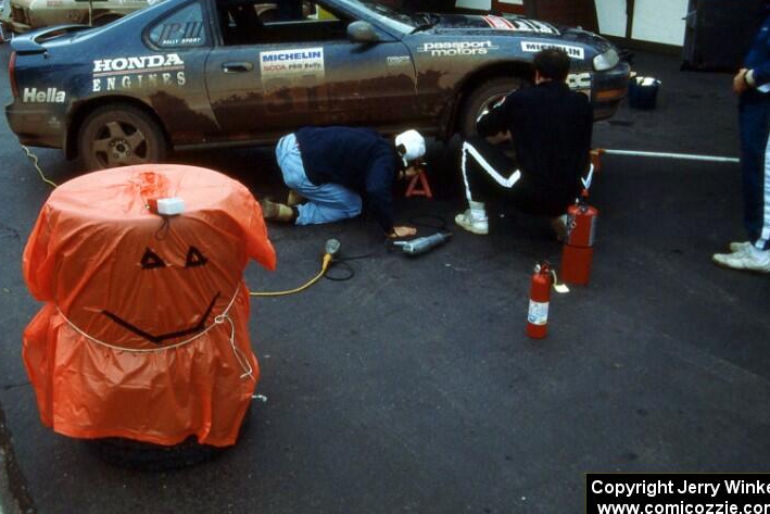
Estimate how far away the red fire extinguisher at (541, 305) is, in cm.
393.8
